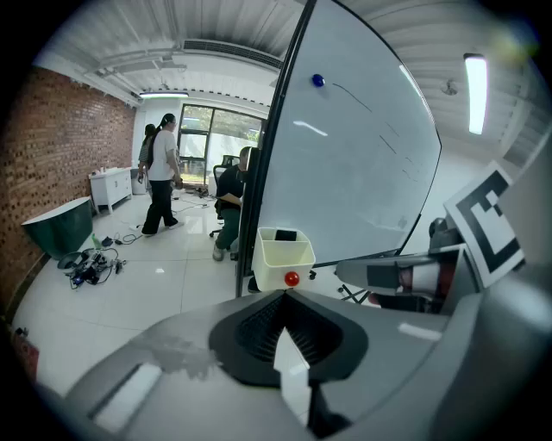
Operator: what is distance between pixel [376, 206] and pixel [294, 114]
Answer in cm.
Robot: The distance of pixel [376, 206] from pixel [294, 114] is about 44.7 cm.
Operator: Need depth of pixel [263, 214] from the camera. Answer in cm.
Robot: The estimated depth of pixel [263, 214] from the camera is 28.1 cm.
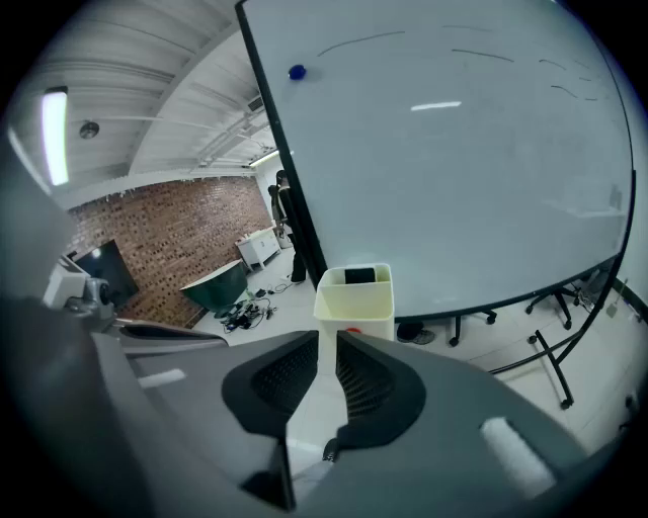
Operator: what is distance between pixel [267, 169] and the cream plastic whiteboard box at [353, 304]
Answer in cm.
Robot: The distance of pixel [267, 169] from the cream plastic whiteboard box at [353, 304] is about 443.7 cm.
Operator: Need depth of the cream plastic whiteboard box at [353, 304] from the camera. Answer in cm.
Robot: The estimated depth of the cream plastic whiteboard box at [353, 304] from the camera is 24.4 cm.
